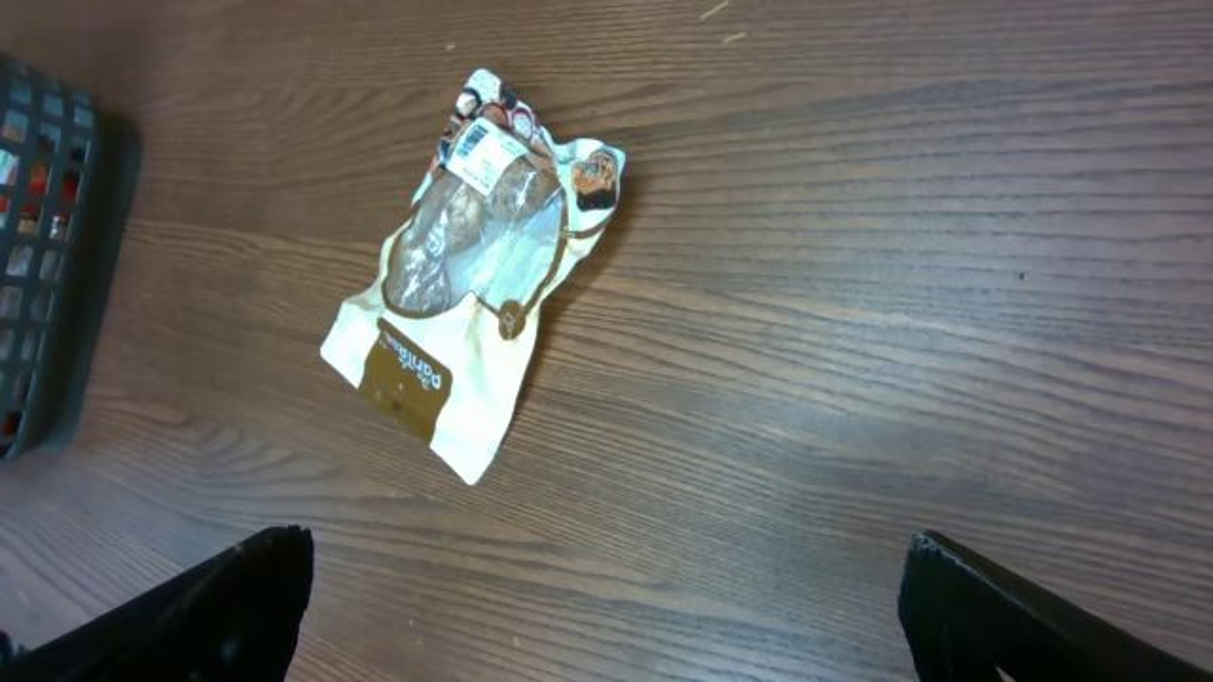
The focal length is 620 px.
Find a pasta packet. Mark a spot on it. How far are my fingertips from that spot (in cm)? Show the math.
Where the fingertips would meet: at (599, 563), depth ~ 9.5 cm
Pasta packet: at (431, 338), depth ~ 39.5 cm
Ahead = object depth - fingertip depth = 39.5 - 9.5 = 30.0 cm
Right of the fingertips ~ -10.9 cm
Down from the fingertips ~ -3.5 cm
Distance = sqrt(ahead**2 + right**2 + down**2) = sqrt(30.0**2 + (-10.9)**2 + (-3.5)**2) = 32.1 cm
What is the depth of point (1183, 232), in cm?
26.1
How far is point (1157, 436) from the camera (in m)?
0.259
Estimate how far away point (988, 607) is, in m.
0.073
